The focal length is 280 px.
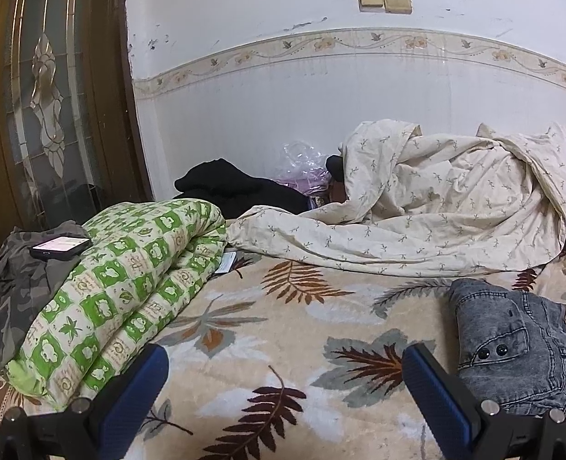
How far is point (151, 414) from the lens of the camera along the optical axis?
0.240 metres

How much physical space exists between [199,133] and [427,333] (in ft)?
3.403

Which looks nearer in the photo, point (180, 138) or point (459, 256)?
point (459, 256)

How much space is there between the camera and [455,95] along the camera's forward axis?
689 mm

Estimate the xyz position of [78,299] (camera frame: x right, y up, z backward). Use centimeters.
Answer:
(-24.0, -7.3, -26.0)

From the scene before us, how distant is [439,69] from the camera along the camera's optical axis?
26.56 inches

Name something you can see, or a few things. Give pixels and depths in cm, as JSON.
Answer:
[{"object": "rolled green checked quilt", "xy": [118, 297], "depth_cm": 30.6}]

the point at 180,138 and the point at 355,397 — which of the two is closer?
the point at 355,397

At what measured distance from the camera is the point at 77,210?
810 mm

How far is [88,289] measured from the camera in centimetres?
27.6

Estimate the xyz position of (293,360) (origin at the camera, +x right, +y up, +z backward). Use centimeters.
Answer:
(1.3, -16.0, -32.2)

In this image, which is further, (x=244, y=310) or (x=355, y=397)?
(x=244, y=310)

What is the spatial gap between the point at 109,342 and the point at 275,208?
0.422 m

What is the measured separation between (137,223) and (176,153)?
0.811 meters

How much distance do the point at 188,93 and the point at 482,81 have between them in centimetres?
105.4

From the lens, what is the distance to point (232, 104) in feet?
3.143

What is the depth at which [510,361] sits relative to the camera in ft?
0.676

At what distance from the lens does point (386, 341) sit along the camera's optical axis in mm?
340
